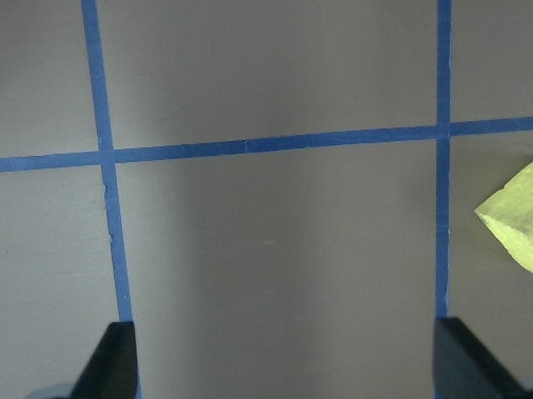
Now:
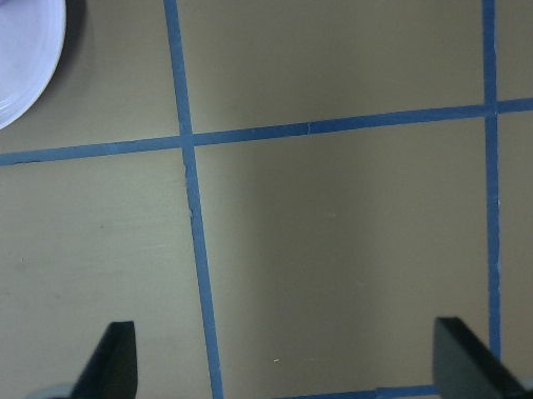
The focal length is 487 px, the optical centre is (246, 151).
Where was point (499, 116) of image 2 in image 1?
[452, 138]
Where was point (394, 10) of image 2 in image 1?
[343, 18]
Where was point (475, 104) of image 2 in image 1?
[427, 125]
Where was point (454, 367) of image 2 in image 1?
on the gripper
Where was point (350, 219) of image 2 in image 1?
[289, 247]
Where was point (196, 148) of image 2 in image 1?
[118, 166]
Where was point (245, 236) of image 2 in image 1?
[173, 264]
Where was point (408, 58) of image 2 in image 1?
[356, 72]
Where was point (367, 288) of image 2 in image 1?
[306, 322]
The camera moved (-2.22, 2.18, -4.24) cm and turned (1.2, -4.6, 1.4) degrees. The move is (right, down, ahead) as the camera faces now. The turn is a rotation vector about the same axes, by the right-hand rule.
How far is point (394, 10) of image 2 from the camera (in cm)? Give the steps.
In image 1: (343, 18)
Lens distortion: small
With the camera's turn undone = (343, 18) rotated by (-1.2, 4.6, -1.4) degrees = (380, 24)
Shift in x = 380 − 394 = -14 px
Pixels from centre = 380 − 246 = 134 px
Depth = (focal length × move right − pixels from centre × move ahead) / shift = (487 × (-2.22) − 134 × (-4.24)) / (-14) = (-1081.14 − (-568.16)) / (-14) = -512.98 / (-14) = 36.6 cm
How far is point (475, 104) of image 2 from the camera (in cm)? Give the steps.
In image 1: (427, 125)
Lens distortion: small
With the camera's turn undone = (427, 125) rotated by (-1.2, 4.6, -1.4) degrees = (472, 129)
Shift in y = 129 − 104 = 25 px
Pixels from centre = 129 − 151 = -22 px
Depth = (focal length × move down − pixels from centre × move ahead) / shift = (487 × 2.18 − (-22) × (-4.24)) / 25 = (1061.66 − 93.28) / 25 = 968.38 / 25 = 38.7 cm
